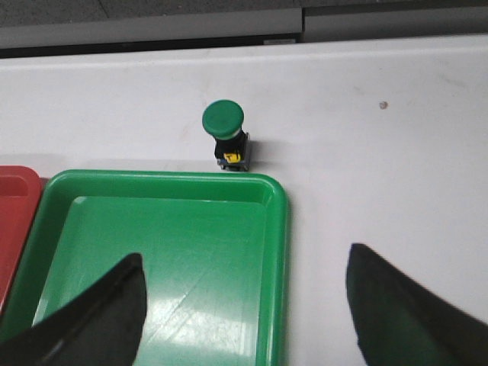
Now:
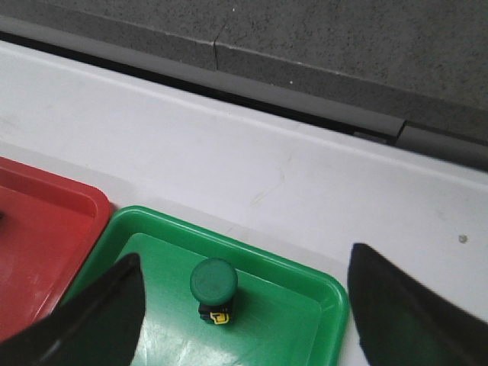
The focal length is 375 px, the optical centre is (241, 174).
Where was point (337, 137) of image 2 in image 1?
[248, 51]
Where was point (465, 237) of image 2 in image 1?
[385, 103]
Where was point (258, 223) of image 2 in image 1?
[190, 152]
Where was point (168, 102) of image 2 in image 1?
[77, 70]
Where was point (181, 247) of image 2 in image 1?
[123, 196]
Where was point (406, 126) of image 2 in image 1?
[306, 17]
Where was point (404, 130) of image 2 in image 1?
[306, 22]
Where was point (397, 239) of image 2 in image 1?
[323, 125]
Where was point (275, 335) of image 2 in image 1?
[228, 243]
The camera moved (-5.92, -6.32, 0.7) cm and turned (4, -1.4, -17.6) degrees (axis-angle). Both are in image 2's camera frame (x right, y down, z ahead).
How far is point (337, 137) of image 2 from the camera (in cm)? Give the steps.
Same point in image 1: (248, 51)
Lens distortion: small
Corrected for the turn = (248, 51) rotated by (-4, 1.4, 17.6) degrees = (289, 88)
Shift in y = 88 − 137 = -49 px
Pixels from centre = 88 − 174 = -86 px
Depth = (focal length × move down − pixels from centre × move ahead) / shift = (375 × (-6.32) − (-86) × 0.7) / (-49) = (-2370 − (-60.2)) / (-49) = -2309.8 / (-49) = 47.1 cm
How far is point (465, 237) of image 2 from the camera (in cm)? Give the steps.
Same point in image 1: (385, 103)
Lens distortion: small
Corrected for the turn = (385, 103) rotated by (-4, 1.4, 17.6) degrees = (405, 177)
Shift in x = 405 − 465 = -60 px
Pixels from centre = 405 − 241 = 164 px
Depth = (focal length × move right − pixels from centre × move ahead) / shift = (375 × (-5.92) − 164 × 0.7) / (-60) = (-2220 − 114.8) / (-60) = -2334.8 / (-60) = 38.9 cm
